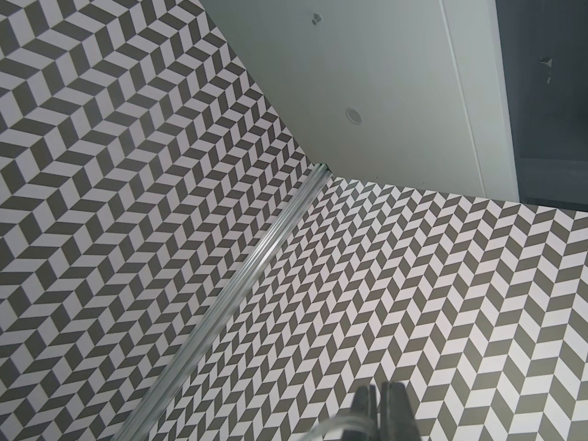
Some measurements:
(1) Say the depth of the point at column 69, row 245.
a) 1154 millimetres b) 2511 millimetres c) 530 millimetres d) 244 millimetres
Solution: c) 530 millimetres
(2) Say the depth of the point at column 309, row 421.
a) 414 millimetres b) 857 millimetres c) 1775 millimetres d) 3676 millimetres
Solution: a) 414 millimetres
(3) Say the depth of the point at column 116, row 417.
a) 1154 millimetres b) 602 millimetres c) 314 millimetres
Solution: b) 602 millimetres
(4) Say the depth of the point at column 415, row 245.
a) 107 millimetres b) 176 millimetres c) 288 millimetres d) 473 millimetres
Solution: d) 473 millimetres
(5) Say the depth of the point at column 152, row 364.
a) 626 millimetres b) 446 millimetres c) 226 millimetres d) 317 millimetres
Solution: a) 626 millimetres
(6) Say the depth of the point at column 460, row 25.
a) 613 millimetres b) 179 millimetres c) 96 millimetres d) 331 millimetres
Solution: d) 331 millimetres
